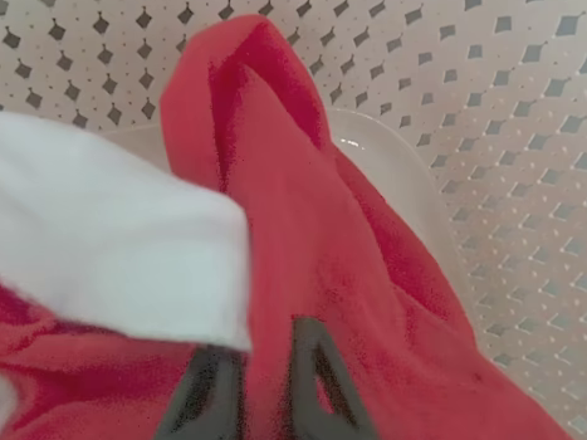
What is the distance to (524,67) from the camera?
0.209m

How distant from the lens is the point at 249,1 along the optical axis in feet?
0.722

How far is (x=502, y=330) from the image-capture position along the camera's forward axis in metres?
0.229

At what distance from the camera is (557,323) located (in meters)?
0.209

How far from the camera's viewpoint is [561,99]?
0.202 m

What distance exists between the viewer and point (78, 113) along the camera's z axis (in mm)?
263

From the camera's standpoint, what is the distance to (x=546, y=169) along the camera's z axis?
213 mm

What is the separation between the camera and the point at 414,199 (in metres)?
0.272
